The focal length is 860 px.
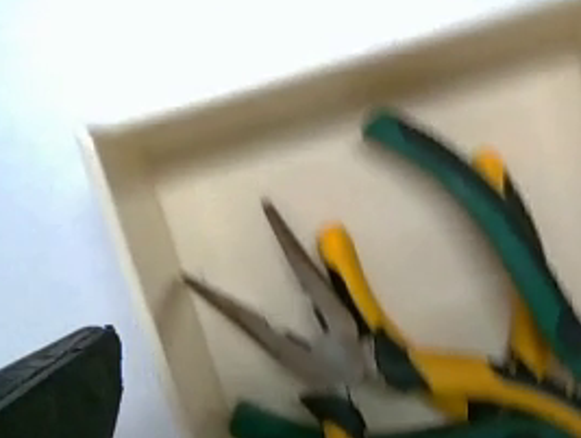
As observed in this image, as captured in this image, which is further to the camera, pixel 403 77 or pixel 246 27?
pixel 246 27

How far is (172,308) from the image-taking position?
10.53 inches

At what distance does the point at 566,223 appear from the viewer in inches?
12.06

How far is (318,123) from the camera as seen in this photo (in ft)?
0.996

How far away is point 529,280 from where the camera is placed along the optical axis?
0.277 metres

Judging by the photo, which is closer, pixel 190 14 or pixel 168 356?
pixel 168 356

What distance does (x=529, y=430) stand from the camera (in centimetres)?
27.6

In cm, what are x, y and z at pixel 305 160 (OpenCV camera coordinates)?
(0.6, -2.1, 30.4)

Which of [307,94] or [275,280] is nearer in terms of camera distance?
[307,94]

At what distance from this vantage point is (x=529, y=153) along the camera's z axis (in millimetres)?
305

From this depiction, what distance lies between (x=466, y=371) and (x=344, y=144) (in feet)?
0.296

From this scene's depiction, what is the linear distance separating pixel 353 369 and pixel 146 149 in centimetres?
9.9

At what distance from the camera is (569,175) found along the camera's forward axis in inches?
12.04

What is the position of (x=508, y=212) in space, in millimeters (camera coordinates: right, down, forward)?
(72, -2, 278)

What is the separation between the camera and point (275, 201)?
305mm

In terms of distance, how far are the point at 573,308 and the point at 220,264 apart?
0.403ft

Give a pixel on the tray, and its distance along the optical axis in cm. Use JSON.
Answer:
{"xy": [366, 59], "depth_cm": 24.4}
